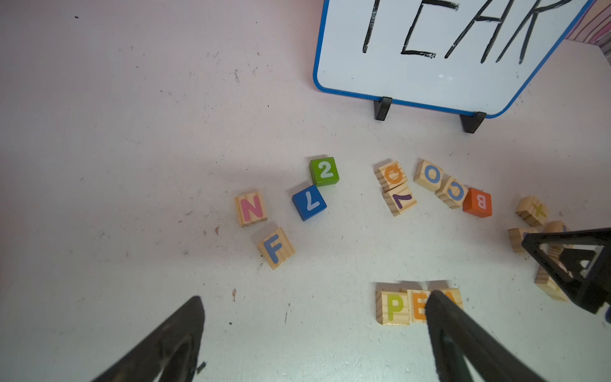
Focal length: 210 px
measured depth of point 206,101: 10.8in
depth of point 113,324: 7.4in
depth to point 509,95: 12.0in
distant one of point 311,94, point 332,33: point 311,94
lens-to-point 321,303 distance: 8.8in
point 202,264 depth (from camera): 8.5in
line length point 206,101 to point 332,33: 6.8in
point 321,303 / point 311,94 distance: 9.9in
